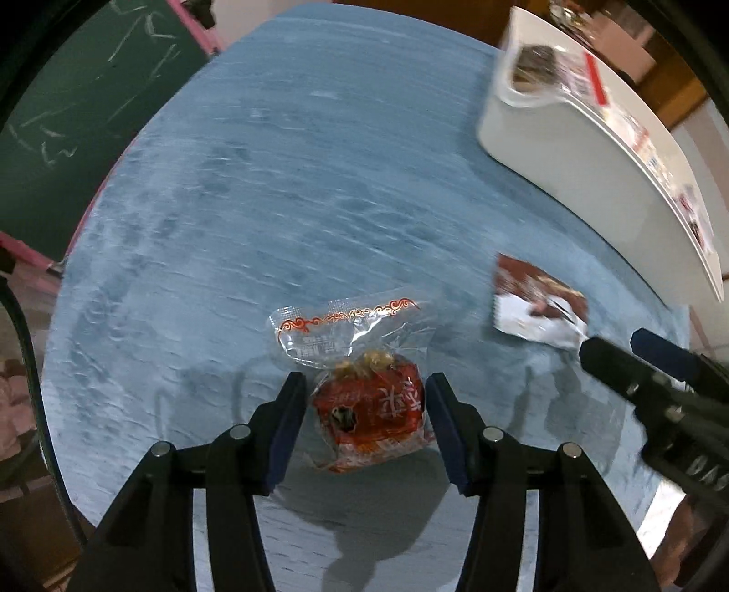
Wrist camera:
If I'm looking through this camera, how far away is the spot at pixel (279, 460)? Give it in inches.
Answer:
It's roughly 2.9 in from the lens.
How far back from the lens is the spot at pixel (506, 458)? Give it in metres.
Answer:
Estimated at 0.061 m.
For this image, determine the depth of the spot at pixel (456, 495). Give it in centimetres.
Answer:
Somewhere near 12.0 cm.
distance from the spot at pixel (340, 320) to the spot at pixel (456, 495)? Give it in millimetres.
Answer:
Around 113 mm.
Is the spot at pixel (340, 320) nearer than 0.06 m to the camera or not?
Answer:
Nope.
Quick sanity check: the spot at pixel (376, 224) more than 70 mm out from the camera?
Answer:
Yep.
